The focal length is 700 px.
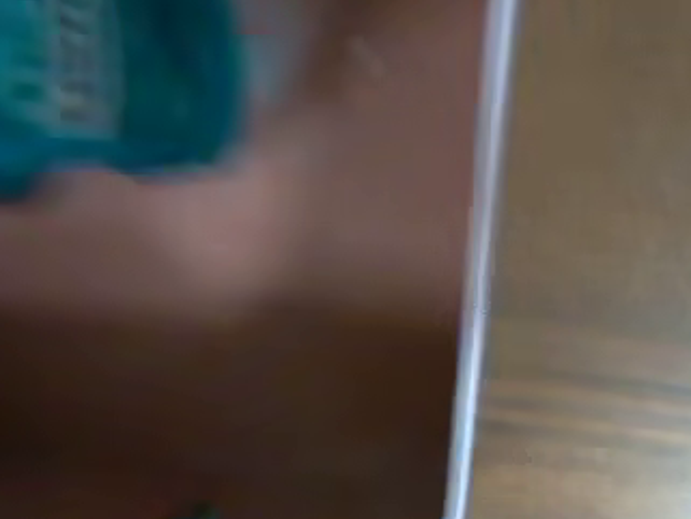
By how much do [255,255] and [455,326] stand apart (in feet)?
0.236

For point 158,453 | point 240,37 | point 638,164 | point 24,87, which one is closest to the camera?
point 24,87

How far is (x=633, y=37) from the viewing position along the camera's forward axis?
20.7cm

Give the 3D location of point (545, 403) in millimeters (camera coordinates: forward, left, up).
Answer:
(229, -68, -49)

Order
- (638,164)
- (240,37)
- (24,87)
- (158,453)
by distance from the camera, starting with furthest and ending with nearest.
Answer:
1. (158,453)
2. (240,37)
3. (638,164)
4. (24,87)

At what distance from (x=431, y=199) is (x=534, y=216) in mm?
34

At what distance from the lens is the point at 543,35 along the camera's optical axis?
214 mm

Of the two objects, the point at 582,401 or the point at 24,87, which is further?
the point at 582,401

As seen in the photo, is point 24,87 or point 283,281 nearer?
point 24,87

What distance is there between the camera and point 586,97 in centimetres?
21.3

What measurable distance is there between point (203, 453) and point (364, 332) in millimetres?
75

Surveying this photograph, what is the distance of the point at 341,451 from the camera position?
24.6 centimetres

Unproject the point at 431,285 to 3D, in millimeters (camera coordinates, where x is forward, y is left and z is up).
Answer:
(231, -29, -9)

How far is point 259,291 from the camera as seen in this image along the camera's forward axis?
247 millimetres

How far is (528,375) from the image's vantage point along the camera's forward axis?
9.02 inches

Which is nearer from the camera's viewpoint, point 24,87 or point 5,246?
point 24,87

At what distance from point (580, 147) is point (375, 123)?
6.6 cm

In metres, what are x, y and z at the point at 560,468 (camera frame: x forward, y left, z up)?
(0.231, -0.074, -0.072)

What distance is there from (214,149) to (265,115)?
0.020 metres

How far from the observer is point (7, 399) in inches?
10.84

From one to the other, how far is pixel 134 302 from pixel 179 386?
33 mm

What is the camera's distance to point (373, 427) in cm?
24.2

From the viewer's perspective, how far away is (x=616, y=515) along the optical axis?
22.8 cm
